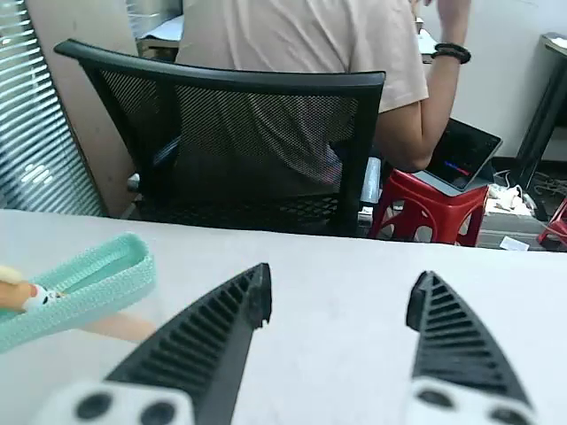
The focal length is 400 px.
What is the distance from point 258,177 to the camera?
669 millimetres

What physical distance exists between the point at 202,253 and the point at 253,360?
15.7 cm

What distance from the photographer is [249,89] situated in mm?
517

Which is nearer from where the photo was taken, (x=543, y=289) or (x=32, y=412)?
(x=32, y=412)

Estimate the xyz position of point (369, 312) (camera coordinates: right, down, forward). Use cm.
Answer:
(8.1, 10.4, 41.6)

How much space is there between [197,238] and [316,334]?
198mm

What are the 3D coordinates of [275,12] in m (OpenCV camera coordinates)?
(-0.024, -0.283, 0.568)

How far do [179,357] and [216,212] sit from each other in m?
0.658

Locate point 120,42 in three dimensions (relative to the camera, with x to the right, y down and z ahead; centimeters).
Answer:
(-46.5, -46.4, 108.9)

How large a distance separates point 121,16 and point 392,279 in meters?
1.035

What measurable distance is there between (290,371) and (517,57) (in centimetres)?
197.9

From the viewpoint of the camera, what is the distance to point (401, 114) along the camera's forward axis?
2.063 feet

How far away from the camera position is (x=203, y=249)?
482 mm

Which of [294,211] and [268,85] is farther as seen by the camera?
[294,211]

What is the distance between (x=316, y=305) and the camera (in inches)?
16.49

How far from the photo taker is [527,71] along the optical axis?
1.852m

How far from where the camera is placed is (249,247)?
0.487 m

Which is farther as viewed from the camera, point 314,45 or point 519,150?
point 519,150

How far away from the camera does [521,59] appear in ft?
5.985

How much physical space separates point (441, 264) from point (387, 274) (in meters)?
0.071

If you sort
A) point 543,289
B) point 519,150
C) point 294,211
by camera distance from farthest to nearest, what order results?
point 519,150 → point 294,211 → point 543,289

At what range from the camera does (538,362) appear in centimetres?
37.6

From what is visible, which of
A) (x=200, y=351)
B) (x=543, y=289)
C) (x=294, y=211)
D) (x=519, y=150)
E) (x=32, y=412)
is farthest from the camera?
(x=519, y=150)
